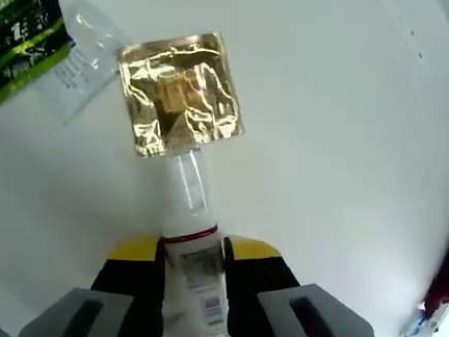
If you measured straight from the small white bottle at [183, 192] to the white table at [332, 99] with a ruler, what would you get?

Roughly 0.126 meters.

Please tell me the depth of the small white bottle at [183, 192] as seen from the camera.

Roughly 0.124 meters.

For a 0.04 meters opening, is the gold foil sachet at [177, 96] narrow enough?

No.

